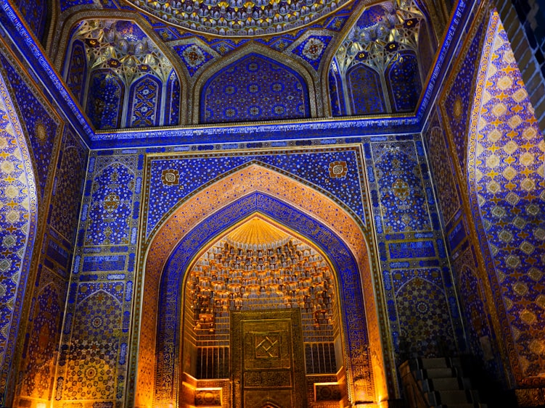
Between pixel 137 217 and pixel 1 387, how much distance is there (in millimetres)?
3066

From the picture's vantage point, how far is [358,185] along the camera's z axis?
25.6 feet

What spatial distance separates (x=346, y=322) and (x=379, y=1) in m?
5.35

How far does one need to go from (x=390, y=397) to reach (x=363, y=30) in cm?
611

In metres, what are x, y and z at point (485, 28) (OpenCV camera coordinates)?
(2.38, -1.96, 5.36)

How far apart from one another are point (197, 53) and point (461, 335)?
6605 mm

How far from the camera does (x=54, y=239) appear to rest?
6.72m

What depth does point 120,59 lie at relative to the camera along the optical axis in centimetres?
870

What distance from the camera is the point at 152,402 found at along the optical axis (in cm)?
706

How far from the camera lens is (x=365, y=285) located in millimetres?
7688

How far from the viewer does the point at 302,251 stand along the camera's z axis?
367 inches

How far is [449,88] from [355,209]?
2247 mm

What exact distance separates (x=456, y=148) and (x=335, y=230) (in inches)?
99.4

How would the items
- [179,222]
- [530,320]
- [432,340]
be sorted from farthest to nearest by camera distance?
1. [179,222]
2. [432,340]
3. [530,320]

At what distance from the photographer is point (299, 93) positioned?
8795 mm

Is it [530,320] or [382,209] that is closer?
[530,320]

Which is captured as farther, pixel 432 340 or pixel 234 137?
pixel 234 137

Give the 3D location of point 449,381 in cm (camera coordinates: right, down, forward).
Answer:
(208, 209, 563)

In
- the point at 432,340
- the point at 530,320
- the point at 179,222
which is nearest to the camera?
the point at 530,320

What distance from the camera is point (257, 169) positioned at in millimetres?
8090

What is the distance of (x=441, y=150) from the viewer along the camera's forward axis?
713cm

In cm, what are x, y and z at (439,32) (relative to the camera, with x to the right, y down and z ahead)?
(241, -249, 694)
